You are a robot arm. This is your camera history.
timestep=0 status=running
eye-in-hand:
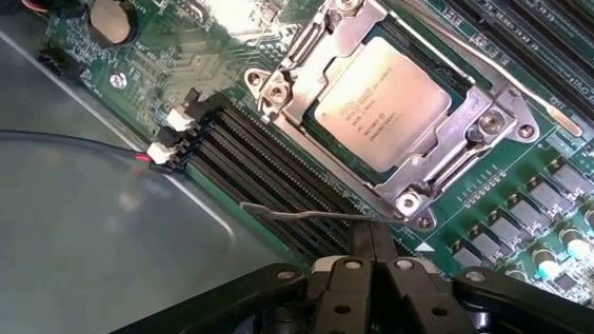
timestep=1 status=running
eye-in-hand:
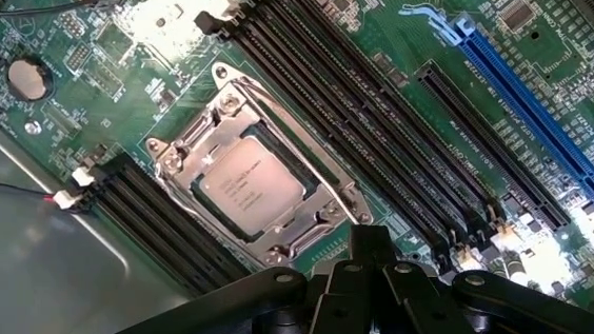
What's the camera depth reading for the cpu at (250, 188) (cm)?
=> about 19.9 cm
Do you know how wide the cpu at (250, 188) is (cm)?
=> about 4.1 cm
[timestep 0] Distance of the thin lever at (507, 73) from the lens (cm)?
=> about 15.1 cm
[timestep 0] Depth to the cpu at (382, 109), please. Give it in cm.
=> about 16.1 cm
